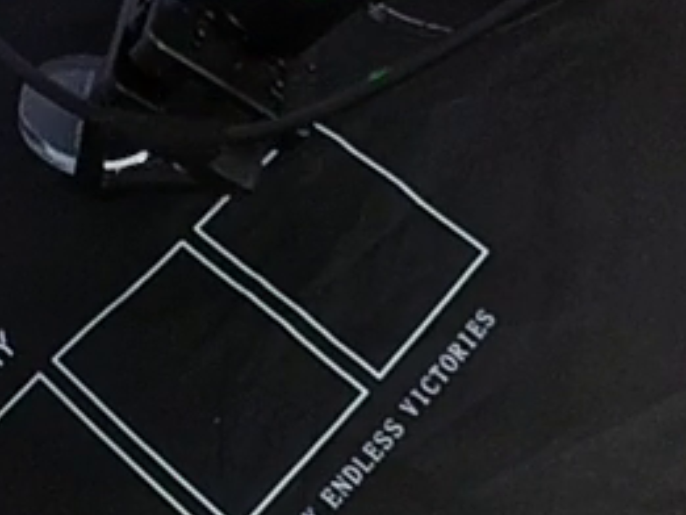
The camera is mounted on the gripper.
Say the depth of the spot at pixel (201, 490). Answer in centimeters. 31
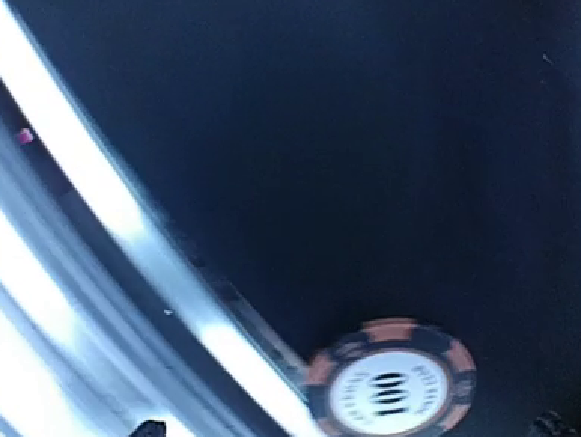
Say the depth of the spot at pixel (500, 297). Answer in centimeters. 11
